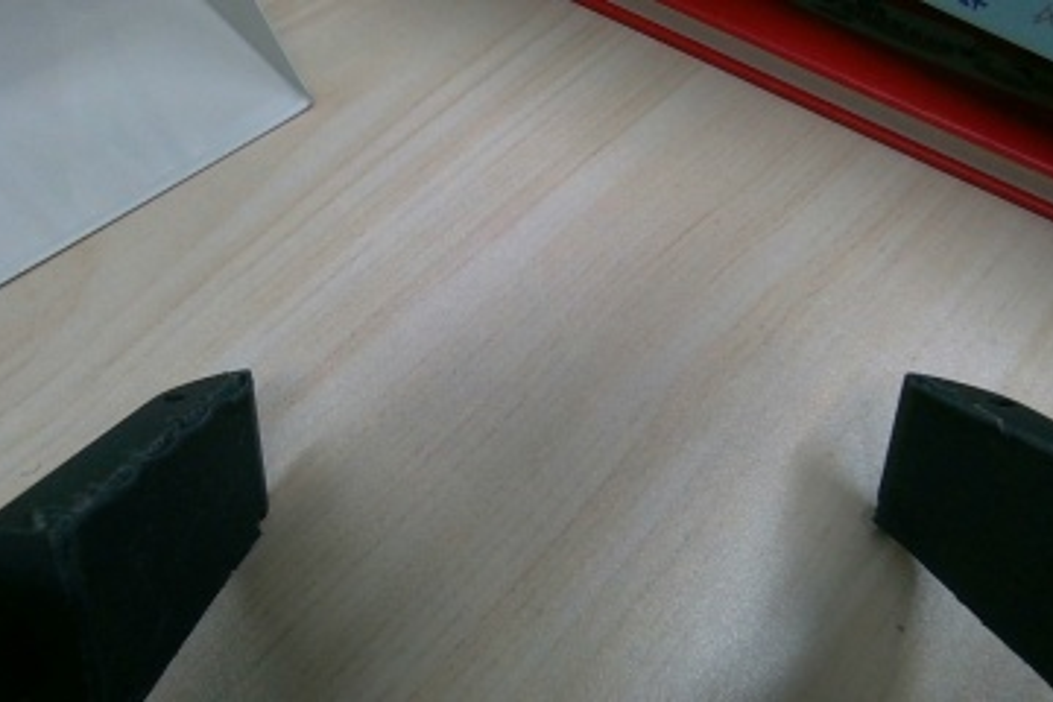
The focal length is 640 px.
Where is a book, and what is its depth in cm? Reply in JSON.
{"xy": [1045, 162], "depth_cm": 11.4}
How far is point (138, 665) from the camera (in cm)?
5.9
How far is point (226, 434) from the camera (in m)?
0.07
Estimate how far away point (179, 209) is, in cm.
12.2
